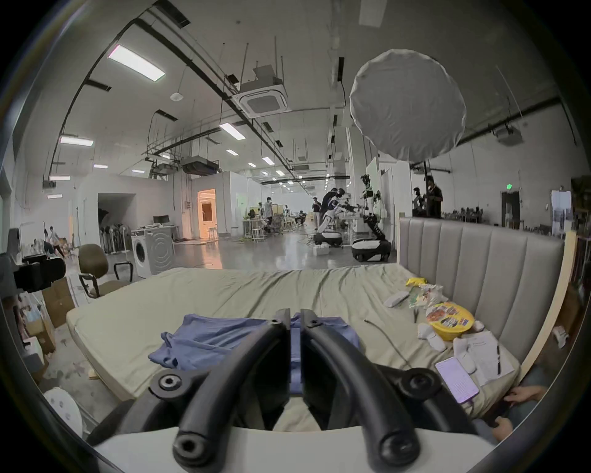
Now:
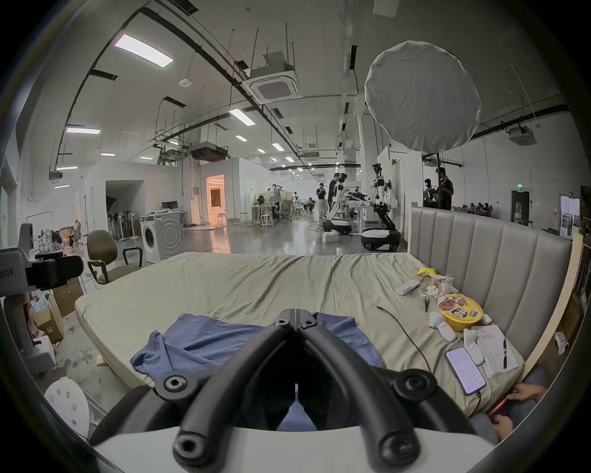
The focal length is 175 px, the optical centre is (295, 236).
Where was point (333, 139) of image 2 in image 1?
[323, 152]
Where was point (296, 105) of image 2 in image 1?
[285, 119]
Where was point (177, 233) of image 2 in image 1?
[168, 248]
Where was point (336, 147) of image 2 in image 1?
[326, 160]
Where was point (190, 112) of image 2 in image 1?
[182, 126]
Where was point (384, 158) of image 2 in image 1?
[373, 169]
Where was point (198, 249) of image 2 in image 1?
[189, 264]
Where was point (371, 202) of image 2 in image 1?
[361, 214]
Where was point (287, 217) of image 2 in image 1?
[278, 231]
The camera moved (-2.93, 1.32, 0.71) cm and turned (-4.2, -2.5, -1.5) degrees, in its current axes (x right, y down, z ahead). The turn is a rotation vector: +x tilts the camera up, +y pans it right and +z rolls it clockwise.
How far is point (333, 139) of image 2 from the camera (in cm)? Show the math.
Match in image 1: (323, 152)
Lens distortion: too large to triangulate
Estimated depth ≈ 723.9 cm
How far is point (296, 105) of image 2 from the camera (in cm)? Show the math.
Match in image 1: (285, 119)
Lens distortion: too large to triangulate
Estimated depth ≈ 596.8 cm
